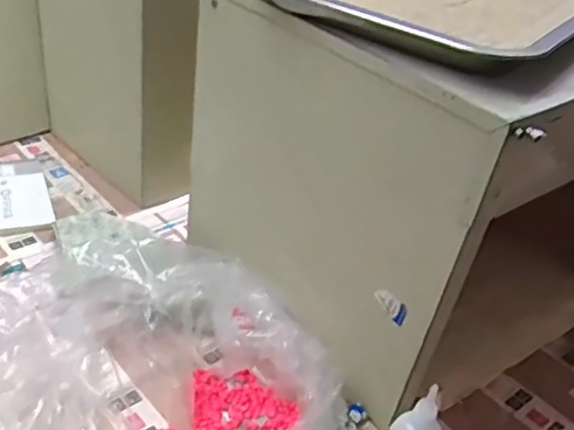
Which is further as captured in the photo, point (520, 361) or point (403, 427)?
point (520, 361)

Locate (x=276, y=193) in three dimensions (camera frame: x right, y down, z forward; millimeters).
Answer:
(-10, -17, 544)

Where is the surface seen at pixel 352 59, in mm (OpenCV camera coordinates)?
(41, -100, 446)

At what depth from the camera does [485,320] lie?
1.965ft

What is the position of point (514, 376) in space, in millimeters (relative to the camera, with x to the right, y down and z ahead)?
(199, 143, 582)

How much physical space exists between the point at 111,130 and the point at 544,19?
471mm

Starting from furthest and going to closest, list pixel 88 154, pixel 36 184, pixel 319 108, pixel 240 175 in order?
pixel 88 154
pixel 36 184
pixel 240 175
pixel 319 108

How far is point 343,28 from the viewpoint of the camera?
447 mm

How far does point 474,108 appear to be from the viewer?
38.7 centimetres

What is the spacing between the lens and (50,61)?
2.626ft

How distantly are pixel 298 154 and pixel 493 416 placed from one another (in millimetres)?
270

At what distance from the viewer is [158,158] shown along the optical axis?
70.7 cm

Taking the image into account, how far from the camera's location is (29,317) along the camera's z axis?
0.435m

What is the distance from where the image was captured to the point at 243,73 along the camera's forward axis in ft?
1.758

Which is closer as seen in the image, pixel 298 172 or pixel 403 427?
pixel 403 427

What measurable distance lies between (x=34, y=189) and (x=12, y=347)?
346 millimetres

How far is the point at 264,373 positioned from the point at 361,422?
0.089 meters

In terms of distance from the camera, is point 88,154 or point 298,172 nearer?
point 298,172

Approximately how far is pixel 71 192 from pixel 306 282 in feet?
1.125

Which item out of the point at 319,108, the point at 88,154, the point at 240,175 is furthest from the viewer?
the point at 88,154

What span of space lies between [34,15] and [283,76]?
0.419 meters

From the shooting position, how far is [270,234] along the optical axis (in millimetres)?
566

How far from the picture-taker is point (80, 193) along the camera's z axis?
0.750 metres
